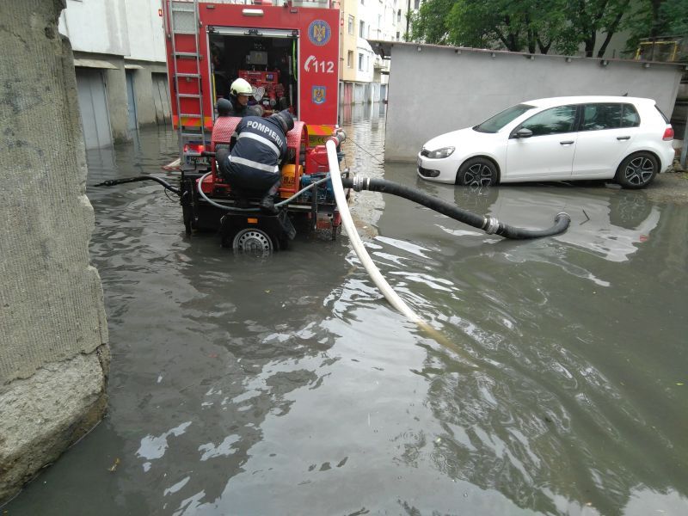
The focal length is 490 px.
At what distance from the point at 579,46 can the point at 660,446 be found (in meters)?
18.2

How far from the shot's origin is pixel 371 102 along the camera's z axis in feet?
158

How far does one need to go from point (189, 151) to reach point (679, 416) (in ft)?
22.8

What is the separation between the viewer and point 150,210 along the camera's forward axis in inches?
289

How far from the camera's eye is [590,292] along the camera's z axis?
490 cm

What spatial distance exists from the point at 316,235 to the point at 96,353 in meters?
3.86

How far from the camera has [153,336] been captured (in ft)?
12.3

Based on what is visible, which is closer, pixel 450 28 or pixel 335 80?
pixel 335 80

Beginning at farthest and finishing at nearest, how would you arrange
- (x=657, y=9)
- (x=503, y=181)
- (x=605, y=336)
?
(x=657, y=9)
(x=503, y=181)
(x=605, y=336)

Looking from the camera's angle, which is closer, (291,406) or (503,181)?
(291,406)

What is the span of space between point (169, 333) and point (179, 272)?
1.34 meters

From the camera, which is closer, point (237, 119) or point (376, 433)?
point (376, 433)

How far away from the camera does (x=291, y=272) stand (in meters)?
5.12

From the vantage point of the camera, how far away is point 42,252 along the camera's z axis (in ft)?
7.66

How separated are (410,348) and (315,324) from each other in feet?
2.69

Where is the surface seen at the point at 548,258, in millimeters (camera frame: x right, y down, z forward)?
(2419, 5, 5844)

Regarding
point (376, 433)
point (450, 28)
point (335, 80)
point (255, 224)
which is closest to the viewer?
point (376, 433)

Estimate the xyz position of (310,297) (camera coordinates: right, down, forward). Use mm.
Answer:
(-314, 370, 4562)

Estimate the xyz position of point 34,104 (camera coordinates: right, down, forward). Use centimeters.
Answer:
(-140, -70, 223)

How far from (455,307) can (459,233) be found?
7.89ft

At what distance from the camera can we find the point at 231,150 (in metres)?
5.12

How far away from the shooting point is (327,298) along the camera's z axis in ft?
15.0

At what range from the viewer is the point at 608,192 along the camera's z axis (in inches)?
374
